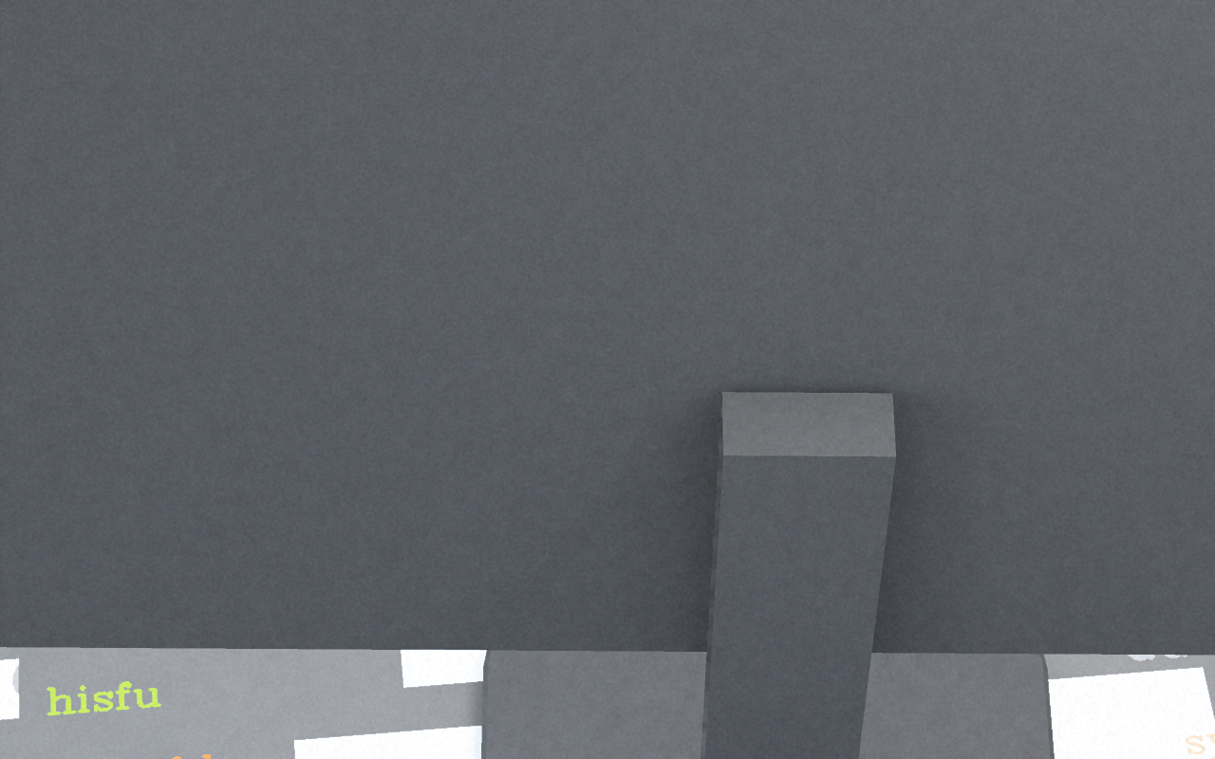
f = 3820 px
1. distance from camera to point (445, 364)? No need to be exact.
Around 1.2m.
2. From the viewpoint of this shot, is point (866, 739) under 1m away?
No.
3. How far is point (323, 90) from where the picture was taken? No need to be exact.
Around 1.1m.
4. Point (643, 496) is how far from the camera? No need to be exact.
Around 1.3m.
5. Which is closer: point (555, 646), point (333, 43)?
Point (333, 43).
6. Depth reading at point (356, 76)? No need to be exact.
Around 1.1m.
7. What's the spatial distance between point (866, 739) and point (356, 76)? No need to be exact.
Around 0.5m.
